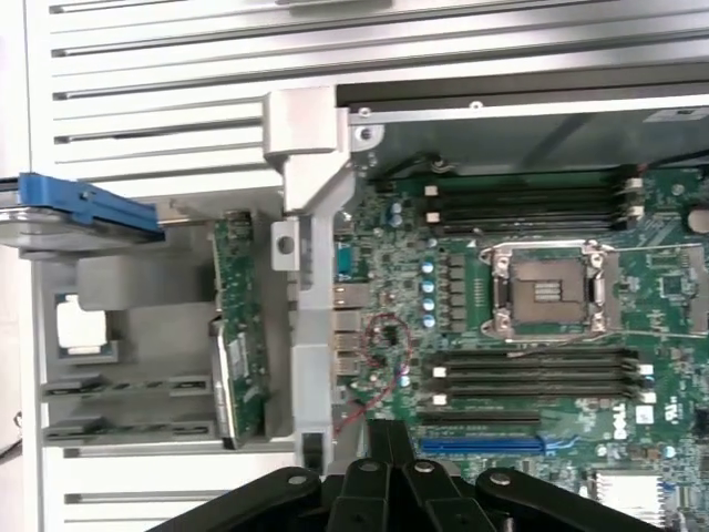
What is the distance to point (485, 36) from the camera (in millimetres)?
362

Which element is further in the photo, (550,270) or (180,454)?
(180,454)

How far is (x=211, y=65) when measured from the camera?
0.389 meters

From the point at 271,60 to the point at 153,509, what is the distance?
1.334ft

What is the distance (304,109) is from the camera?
200 mm

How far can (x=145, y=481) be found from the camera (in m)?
0.377

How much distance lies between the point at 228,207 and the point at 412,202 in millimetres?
156

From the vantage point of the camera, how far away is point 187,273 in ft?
1.196

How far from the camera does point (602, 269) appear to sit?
32.9cm

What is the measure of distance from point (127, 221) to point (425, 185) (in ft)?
0.718

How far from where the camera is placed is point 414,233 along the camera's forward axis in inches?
13.63

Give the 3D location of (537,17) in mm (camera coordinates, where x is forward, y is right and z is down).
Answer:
(357, 153, -210)

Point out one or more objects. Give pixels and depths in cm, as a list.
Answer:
- ram (532, 223): 33.7 cm

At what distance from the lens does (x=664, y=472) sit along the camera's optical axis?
324 mm

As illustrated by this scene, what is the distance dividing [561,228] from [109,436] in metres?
0.404

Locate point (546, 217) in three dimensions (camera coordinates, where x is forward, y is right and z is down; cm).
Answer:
(33.6, 14.9, -4.1)

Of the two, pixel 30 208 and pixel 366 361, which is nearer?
pixel 30 208

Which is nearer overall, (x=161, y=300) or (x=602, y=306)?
(x=161, y=300)
